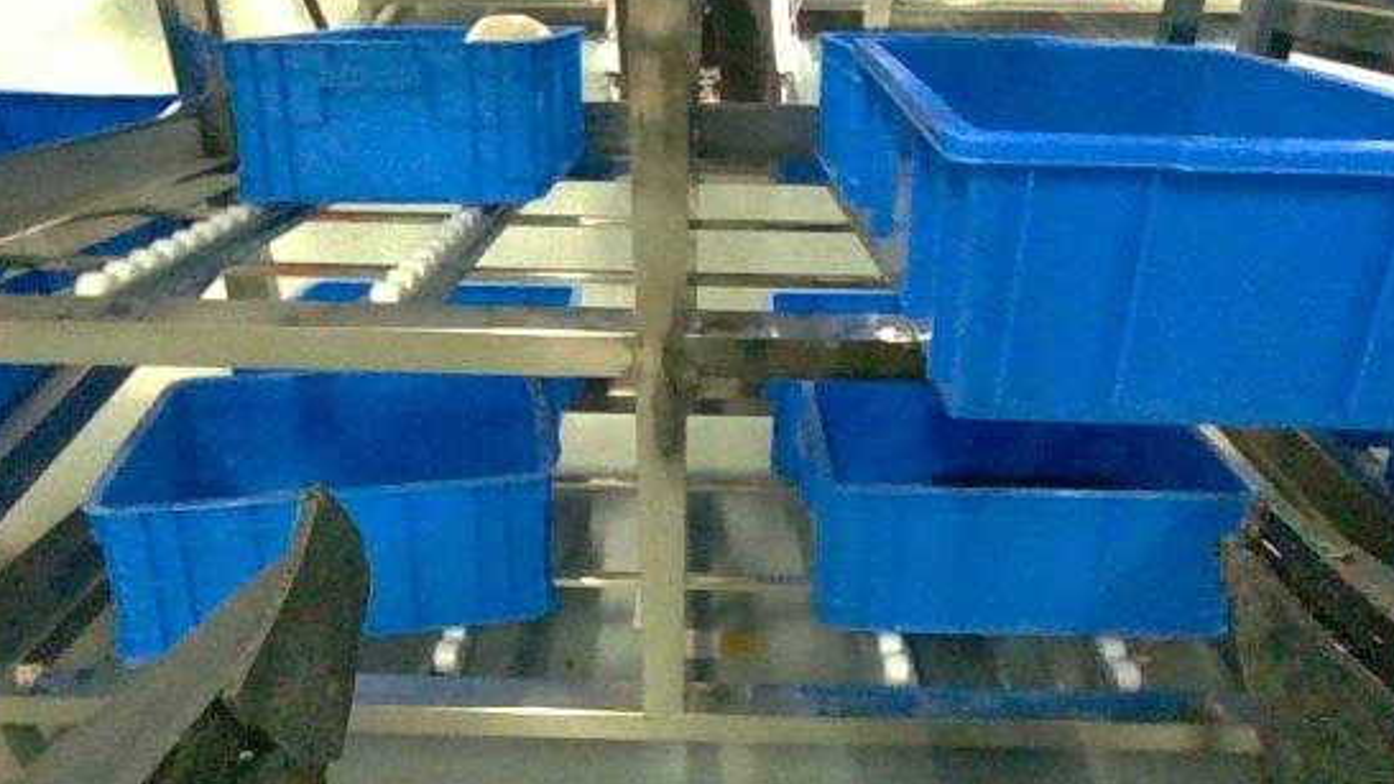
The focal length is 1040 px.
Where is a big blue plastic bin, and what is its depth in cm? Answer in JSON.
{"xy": [974, 527], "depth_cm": 99.7}
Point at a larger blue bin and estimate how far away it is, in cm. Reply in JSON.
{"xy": [1137, 233], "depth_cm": 54.9}
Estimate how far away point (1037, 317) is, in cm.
57.3
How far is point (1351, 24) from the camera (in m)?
1.129
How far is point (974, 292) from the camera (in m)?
0.570
